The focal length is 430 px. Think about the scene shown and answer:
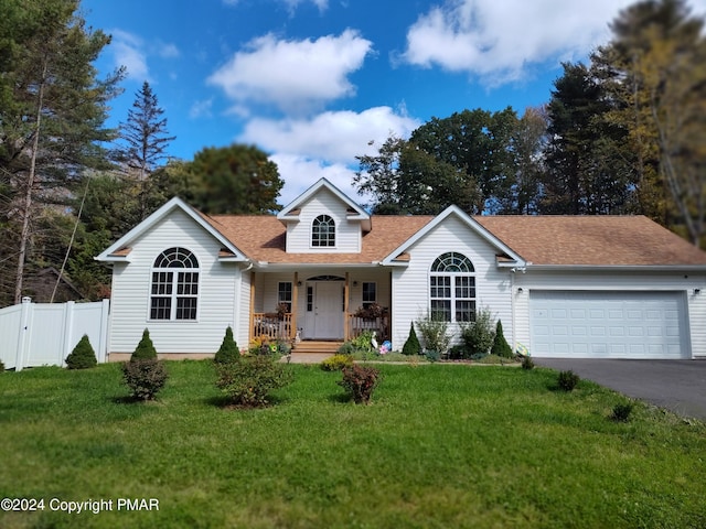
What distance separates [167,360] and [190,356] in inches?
28.4

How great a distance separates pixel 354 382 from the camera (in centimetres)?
746

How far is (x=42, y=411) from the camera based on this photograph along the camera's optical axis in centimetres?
674

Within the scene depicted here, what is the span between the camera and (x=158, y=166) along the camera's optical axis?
84.4 inches

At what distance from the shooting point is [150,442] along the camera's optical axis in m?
5.33

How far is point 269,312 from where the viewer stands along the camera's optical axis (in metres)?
15.8

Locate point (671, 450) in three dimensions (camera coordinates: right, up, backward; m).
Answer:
(4.22, -2.47, -5.71)

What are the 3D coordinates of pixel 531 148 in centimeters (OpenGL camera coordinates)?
(1273, 831, -3077)

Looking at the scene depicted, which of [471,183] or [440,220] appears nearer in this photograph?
[440,220]

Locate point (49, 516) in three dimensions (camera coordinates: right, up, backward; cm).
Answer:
(-252, -209, -358)

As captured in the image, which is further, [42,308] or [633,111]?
[42,308]

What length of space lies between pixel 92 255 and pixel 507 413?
71.3 feet

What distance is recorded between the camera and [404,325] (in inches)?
547

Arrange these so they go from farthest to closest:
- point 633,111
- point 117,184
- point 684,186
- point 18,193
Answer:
point 18,193 > point 117,184 > point 633,111 > point 684,186

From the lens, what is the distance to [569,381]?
28.7 feet

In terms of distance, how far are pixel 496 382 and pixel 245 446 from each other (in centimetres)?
612

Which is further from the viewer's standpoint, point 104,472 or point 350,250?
point 350,250

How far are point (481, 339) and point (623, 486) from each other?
28.0ft

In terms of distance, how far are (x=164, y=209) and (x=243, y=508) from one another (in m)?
2.69

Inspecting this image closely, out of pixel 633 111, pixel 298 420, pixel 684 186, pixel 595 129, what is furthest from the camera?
pixel 595 129

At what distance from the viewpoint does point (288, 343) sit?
14.4 meters

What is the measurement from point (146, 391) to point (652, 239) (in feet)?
52.2

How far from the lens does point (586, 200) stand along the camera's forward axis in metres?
23.4
